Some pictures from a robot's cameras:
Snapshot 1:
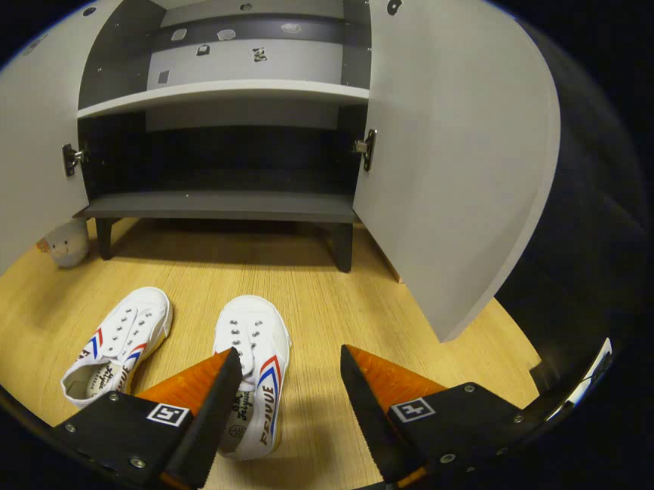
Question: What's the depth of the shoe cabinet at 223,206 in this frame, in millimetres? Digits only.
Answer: 349

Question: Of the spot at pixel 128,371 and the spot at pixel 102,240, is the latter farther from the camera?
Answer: Yep.

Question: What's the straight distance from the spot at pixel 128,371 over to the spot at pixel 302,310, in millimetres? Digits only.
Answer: 248

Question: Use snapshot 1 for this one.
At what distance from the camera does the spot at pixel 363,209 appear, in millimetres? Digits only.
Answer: 343

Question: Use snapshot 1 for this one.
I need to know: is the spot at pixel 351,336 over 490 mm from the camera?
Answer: Nope.

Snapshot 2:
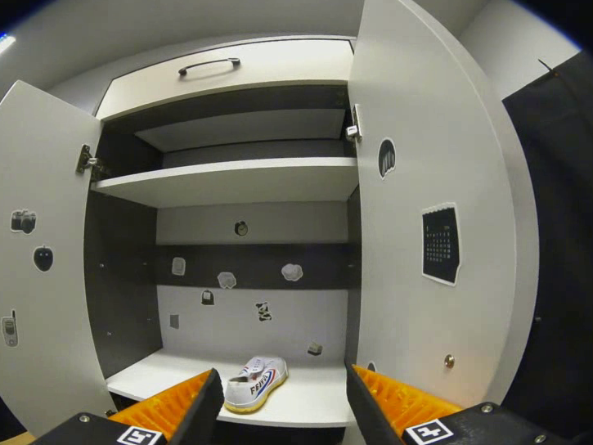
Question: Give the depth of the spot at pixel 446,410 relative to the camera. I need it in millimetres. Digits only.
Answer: 70

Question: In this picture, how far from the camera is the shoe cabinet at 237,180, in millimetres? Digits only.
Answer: 437

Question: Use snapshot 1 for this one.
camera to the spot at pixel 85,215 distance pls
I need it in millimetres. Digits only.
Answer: 260

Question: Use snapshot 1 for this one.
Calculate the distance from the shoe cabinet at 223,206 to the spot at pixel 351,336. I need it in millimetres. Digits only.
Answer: 292

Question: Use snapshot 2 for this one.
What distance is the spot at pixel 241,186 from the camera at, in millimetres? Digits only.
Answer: 483

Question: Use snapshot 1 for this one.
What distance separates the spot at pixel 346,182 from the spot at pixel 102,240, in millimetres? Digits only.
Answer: 525

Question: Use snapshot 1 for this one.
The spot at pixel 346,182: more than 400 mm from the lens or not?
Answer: Yep.

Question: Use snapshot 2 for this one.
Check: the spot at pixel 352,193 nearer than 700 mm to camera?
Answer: Yep.

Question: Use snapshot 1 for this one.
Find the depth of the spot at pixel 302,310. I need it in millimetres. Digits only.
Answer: 336

